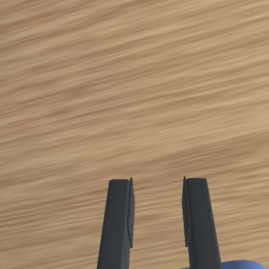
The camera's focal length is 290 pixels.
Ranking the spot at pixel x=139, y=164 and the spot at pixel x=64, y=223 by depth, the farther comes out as the spot at pixel x=64, y=223.
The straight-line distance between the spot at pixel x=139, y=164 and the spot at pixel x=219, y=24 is 7.6 centimeters.
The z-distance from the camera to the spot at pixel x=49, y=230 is 17.7 centimeters.
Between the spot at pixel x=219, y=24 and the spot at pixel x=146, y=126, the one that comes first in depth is the spot at pixel x=219, y=24.
